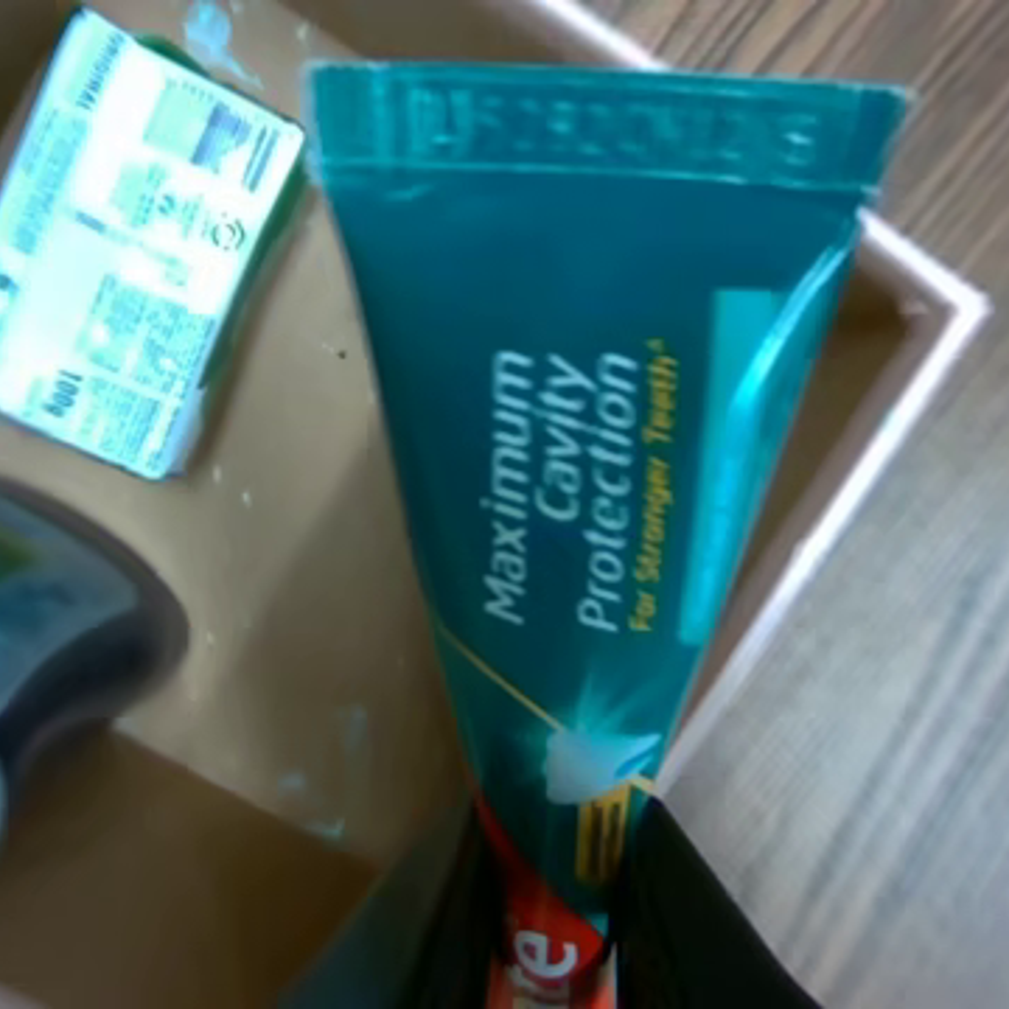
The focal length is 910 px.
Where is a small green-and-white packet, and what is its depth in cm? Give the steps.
Pixel: (110, 253)
Endpoints: (42, 435), (204, 71)
Apparent size = sqrt((204 - 42)^2 + (435 - 71)^2) = 398 px
Physical size: about 8.7 cm
Depth = focal length * physical size / apparent size = 910 * 8.7 / 398 = 19.9 cm
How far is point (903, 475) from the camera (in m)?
0.245
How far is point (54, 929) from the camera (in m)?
0.176
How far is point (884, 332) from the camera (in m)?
0.145
